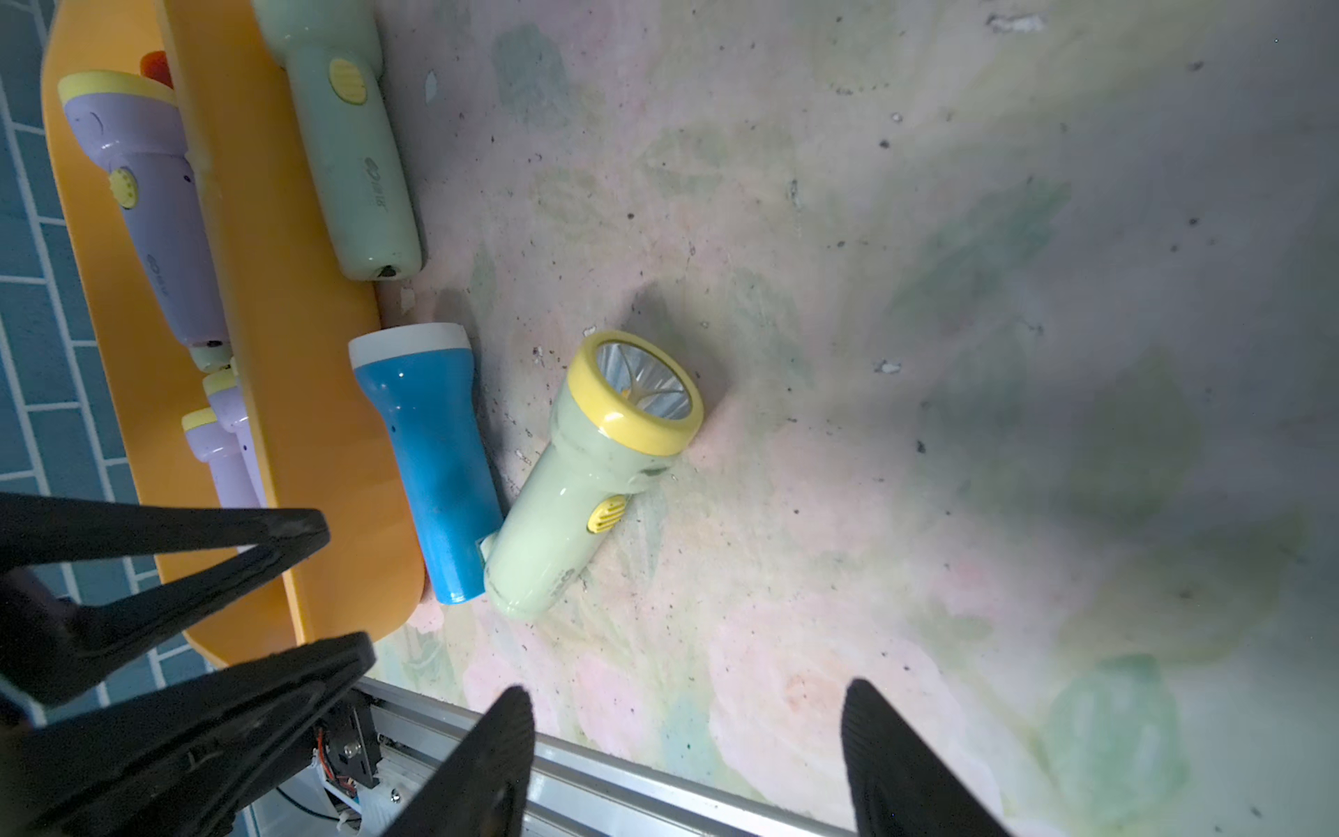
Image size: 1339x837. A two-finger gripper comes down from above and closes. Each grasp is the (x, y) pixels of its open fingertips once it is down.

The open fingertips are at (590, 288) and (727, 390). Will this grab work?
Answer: No

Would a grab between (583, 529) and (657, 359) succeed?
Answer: No

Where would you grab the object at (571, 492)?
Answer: [[529, 440], [645, 586]]

